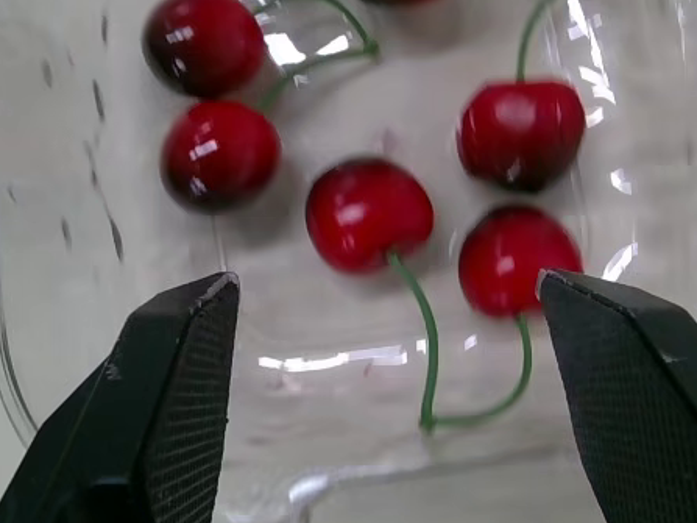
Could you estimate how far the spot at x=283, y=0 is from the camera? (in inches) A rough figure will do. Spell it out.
seven inches
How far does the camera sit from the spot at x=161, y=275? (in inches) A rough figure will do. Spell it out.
seven inches
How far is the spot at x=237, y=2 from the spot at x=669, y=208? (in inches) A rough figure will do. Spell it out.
five inches
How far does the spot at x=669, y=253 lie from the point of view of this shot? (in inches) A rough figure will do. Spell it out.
seven inches
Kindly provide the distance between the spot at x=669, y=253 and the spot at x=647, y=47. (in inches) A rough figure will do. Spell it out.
two inches
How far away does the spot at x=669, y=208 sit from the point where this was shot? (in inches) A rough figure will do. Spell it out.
seven inches
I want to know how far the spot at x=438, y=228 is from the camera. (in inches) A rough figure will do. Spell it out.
seven inches
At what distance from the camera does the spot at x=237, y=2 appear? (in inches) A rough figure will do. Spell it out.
six inches
